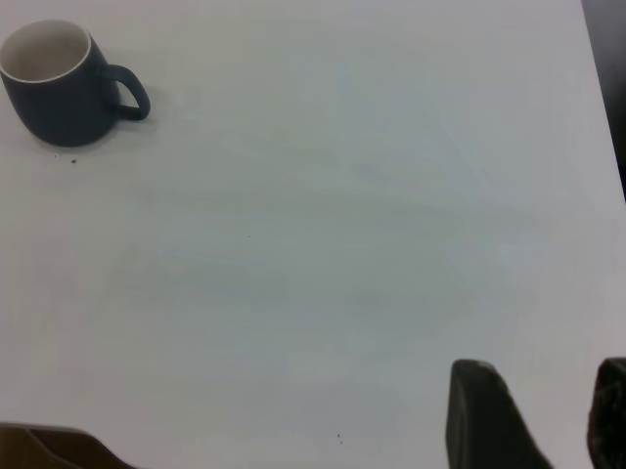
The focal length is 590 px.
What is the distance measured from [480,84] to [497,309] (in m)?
0.25

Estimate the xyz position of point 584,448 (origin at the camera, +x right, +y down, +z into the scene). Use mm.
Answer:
(203, 154, 441)

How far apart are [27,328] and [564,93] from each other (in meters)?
0.55

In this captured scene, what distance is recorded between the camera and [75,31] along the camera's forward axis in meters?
0.53

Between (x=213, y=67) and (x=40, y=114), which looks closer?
(x=40, y=114)

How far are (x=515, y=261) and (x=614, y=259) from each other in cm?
8.5

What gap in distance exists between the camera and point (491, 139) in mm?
583

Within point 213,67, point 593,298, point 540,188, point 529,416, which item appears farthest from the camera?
point 213,67

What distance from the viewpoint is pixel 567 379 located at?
46.7cm

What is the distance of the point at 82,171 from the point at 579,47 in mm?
528

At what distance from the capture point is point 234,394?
1.516ft

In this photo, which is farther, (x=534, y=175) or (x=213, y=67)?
(x=213, y=67)

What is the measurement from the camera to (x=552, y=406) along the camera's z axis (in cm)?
45.7

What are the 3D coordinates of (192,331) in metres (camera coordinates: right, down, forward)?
(-0.094, 0.076, 0.487)

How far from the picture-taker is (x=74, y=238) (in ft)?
1.74

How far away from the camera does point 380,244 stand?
52.6 cm

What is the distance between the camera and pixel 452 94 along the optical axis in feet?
2.00

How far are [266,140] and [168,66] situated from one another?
143 mm

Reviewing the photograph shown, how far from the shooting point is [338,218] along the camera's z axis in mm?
540

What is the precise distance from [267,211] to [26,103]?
229mm

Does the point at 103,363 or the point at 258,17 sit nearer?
the point at 103,363

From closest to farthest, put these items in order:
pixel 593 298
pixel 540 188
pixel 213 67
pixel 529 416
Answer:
pixel 529 416
pixel 593 298
pixel 540 188
pixel 213 67

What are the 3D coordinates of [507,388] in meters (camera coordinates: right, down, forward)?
(0.154, 0.115, 0.463)
